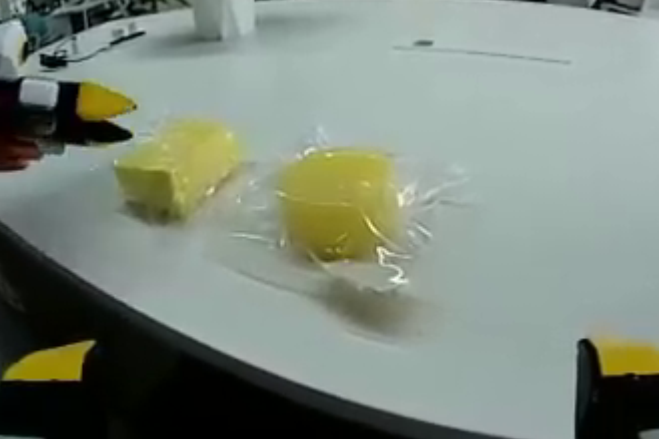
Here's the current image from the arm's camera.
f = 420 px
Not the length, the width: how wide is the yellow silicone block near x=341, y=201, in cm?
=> ~7.3cm
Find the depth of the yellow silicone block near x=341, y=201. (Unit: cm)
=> ~24.8cm
